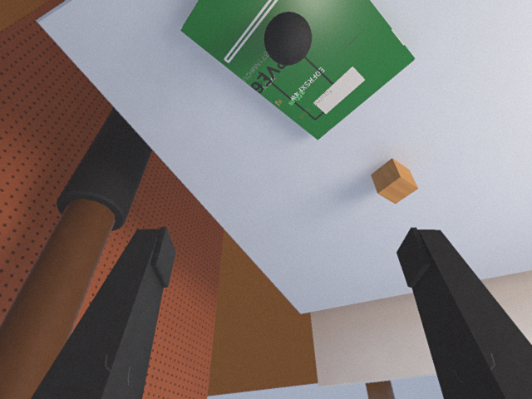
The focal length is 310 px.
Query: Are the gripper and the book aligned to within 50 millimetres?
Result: No.
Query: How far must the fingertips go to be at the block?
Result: About 296 millimetres.
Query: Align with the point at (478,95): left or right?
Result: Right.
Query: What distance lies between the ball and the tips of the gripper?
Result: About 185 millimetres.
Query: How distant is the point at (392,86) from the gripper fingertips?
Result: About 272 millimetres.
